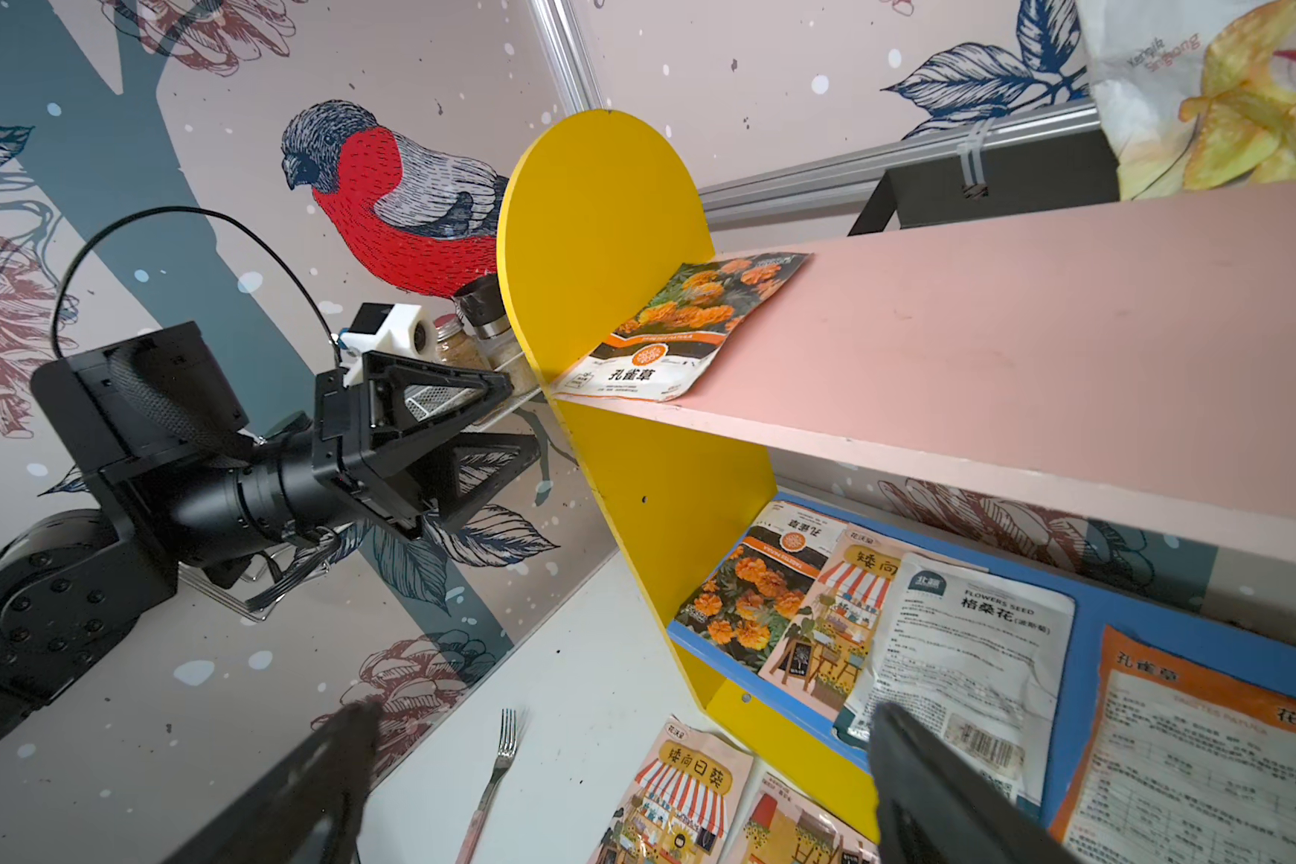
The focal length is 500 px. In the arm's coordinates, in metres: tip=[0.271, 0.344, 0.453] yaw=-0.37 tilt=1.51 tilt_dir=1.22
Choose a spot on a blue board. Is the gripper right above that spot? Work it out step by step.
Blue board: pixel (1211, 640)
Spot straight below the gripper: (673, 829)
Error right in the picture ≈ 0.303 m
Error up in the picture ≈ 0.164 m
Picture right, in the arm's axes = (cos(yaw), sin(yaw)) = (cos(-0.37), sin(-0.37)) = (0.932, -0.362)
Picture up, in the arm's axes = (-sin(yaw), cos(yaw)) = (0.362, 0.932)
Move = error right × picture right + error up × picture up = 0.303 × (0.932, -0.362) + 0.164 × (0.362, 0.932) = (0.342, 0.043) m
Goal = tip + move = (0.271, 0.344) + (0.342, 0.043) = (0.613, 0.387) m
Length of the move = √(0.342² + 0.043²) = 0.345 m
Lined up (within 0.02 m)? 0.345 ≥ 0.02, so no
